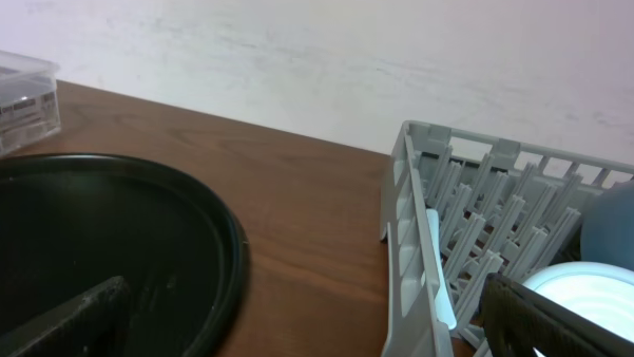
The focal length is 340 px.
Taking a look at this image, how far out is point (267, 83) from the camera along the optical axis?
0.60 meters

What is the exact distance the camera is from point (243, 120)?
64.1 centimetres

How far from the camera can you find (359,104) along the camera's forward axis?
588 millimetres

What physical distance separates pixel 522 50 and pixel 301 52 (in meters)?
0.34

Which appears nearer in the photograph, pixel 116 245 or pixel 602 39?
pixel 116 245

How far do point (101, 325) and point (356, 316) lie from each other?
26.0 cm

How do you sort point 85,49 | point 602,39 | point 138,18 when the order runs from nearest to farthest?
point 602,39 < point 138,18 < point 85,49

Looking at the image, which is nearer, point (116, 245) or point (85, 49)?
point (116, 245)

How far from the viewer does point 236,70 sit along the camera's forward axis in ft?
1.97

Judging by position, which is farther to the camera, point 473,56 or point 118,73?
point 118,73

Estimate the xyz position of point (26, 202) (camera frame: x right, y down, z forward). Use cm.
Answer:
(-30.9, 2.5, 35.0)

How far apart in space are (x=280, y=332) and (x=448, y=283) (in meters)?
0.17

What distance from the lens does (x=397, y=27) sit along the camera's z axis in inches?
20.73

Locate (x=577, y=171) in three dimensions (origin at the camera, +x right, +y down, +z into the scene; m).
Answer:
(0.356, -0.009, 0.476)

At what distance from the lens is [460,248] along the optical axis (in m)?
0.32

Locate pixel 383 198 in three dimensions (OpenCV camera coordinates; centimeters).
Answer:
(8.8, 2.6, 46.0)

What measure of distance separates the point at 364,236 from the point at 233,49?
39.5cm

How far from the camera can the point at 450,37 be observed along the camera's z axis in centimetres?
51.9

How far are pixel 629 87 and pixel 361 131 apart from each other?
1.287 ft

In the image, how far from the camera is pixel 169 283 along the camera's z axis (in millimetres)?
294

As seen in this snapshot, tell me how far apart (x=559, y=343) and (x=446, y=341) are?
0.12m

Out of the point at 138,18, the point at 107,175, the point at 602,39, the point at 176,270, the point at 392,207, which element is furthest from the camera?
the point at 138,18

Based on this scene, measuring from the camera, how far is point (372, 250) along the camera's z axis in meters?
0.39
